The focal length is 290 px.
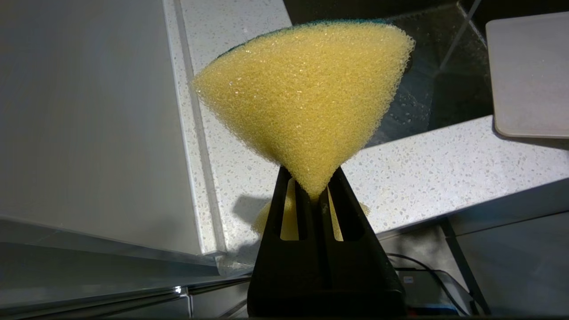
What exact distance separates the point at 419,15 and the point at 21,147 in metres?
0.862

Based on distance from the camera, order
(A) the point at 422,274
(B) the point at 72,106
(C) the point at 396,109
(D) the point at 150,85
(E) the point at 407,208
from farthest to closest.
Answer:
(A) the point at 422,274, (C) the point at 396,109, (E) the point at 407,208, (D) the point at 150,85, (B) the point at 72,106

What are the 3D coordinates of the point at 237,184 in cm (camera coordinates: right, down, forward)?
(-5.6, 2.4, 33.1)

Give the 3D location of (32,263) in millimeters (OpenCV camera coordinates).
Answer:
(-103, 41, 115)

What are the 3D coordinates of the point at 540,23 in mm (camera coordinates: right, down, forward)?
(374, -206, 423)

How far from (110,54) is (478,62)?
2.483ft

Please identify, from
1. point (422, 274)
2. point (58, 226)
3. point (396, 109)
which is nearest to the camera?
point (58, 226)

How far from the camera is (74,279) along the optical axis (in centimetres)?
14.3

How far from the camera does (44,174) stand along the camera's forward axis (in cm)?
10.9

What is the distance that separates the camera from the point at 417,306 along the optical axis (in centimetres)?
87.0

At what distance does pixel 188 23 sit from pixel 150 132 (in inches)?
10.77

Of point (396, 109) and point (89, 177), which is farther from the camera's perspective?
point (396, 109)

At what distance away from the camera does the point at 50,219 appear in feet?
0.347

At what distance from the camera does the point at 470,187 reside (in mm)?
335

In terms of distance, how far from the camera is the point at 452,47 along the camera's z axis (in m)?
0.688

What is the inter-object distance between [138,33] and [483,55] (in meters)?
0.732

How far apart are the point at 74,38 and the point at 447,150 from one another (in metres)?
0.373

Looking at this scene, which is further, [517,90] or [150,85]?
[517,90]

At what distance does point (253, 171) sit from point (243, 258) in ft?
0.318

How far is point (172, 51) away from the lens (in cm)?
35.2

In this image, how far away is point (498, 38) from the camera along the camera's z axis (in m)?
0.414

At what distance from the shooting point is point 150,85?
25.3cm
